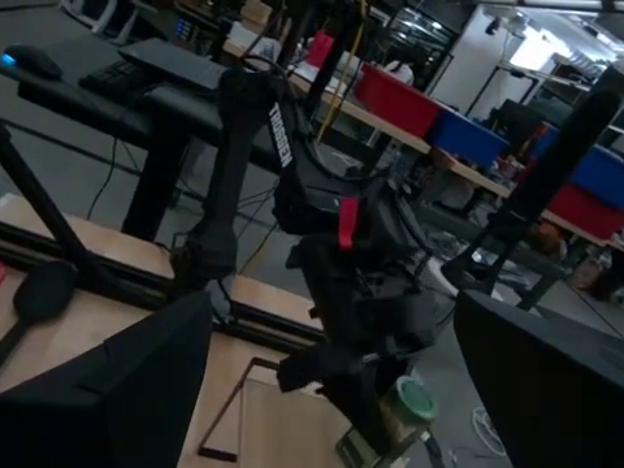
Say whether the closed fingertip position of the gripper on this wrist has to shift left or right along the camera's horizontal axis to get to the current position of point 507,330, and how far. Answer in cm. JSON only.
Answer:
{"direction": "right", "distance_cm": 3.3}

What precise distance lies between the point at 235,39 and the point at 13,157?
1769mm

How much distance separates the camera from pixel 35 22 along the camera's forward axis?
3.342 metres

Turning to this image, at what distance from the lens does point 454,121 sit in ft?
8.151

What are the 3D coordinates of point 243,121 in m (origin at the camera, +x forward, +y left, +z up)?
(0.602, 0.098, 0.161)

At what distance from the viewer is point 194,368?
3.60 inches

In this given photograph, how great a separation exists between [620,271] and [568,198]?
3010 mm

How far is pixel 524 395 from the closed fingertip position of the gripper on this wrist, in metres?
0.046

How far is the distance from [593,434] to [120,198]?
2570 mm

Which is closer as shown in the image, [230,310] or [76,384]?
[76,384]

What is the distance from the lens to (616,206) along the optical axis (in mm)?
2355

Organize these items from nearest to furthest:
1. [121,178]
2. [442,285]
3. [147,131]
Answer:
[147,131], [442,285], [121,178]

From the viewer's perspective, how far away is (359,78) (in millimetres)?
2493

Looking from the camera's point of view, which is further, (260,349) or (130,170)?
(130,170)

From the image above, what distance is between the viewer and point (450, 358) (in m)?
2.599

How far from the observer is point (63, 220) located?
609mm

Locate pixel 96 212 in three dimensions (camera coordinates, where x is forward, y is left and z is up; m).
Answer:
(2.142, 1.118, 0.111)

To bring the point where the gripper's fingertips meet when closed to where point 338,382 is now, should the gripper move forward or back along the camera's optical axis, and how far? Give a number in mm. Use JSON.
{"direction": "forward", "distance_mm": 266}

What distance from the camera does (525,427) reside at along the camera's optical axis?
0.264 ft

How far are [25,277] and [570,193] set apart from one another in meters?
2.564

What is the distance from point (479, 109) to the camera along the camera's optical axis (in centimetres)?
538.5

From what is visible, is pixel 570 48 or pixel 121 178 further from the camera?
pixel 570 48

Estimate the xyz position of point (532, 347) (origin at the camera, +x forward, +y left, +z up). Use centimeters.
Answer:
(7.8, -4.0, -2.1)

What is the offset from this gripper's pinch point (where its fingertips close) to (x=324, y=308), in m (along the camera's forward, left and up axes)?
(0.297, -0.005, -0.053)

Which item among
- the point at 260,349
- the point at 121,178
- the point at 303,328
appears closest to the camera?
the point at 260,349

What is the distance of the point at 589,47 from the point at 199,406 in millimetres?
5905

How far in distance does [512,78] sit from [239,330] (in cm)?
555.7
